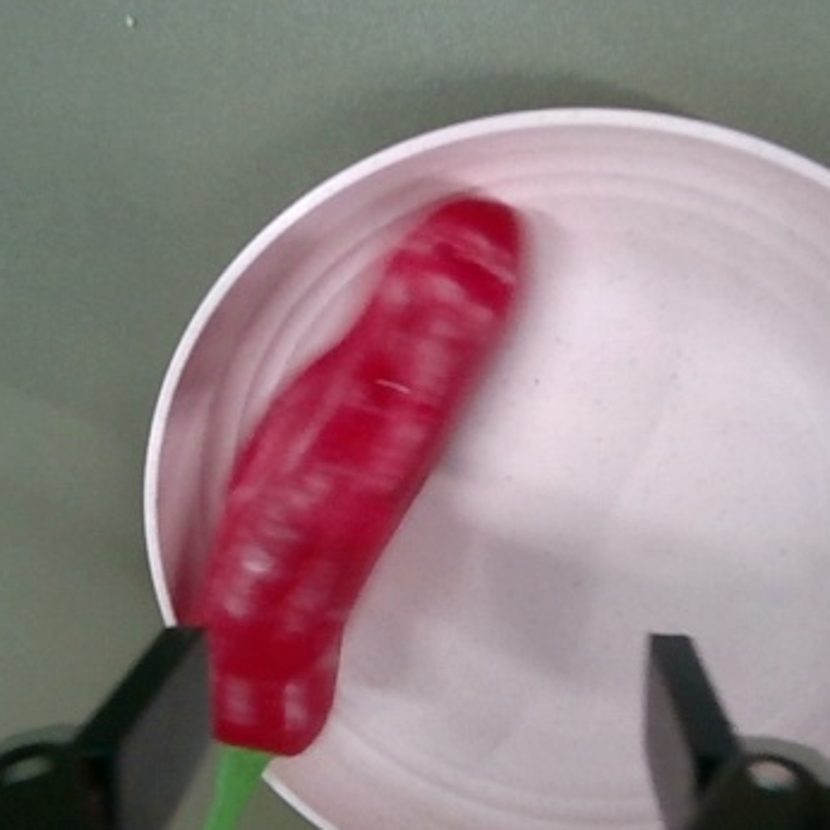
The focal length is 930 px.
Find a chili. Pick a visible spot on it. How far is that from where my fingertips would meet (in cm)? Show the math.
Where the fingertips would meet: pixel (426, 702), depth ≈ 16.4 cm
Chili: pixel (353, 471), depth ≈ 19.9 cm
Forward = object depth - fingertip depth = 19.9 - 16.4 = 3.5 cm
Right of the fingertips ≈ -1.8 cm
Down from the fingertips ≈ -3.7 cm
Straight-line distance = √(forward² + right² + down²) = √(3.5² + (-1.8)² + (-3.7)²) = 5.4 cm
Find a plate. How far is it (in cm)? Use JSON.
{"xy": [790, 485], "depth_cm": 21.3}
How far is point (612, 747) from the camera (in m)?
0.24
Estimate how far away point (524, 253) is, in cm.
20.0
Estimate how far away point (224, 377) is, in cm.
21.0
